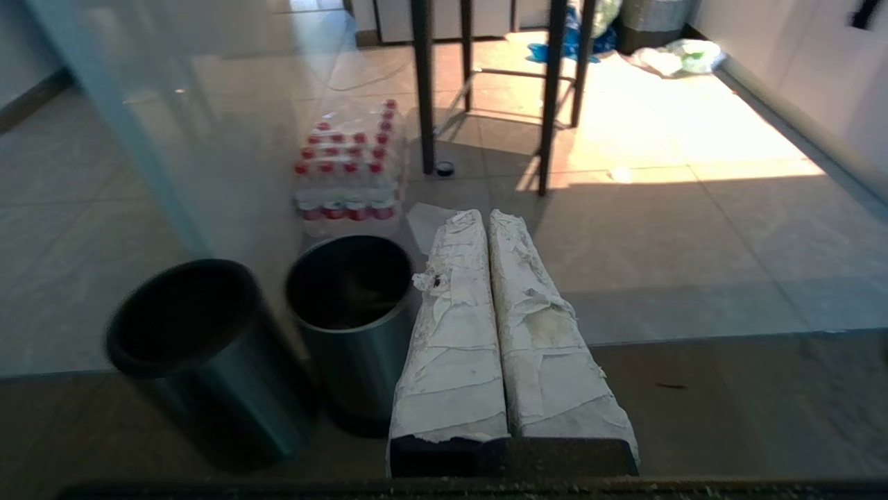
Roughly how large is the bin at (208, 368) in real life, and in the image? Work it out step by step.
Actual span: about 36.1 cm
Edge pixels: (157, 275), (262, 466)
Apparent span = sqrt((262 - 157)^2 + (466 - 275)^2) = 218 px
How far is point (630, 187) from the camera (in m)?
1.292
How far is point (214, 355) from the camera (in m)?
0.579
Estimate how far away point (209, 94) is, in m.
0.740
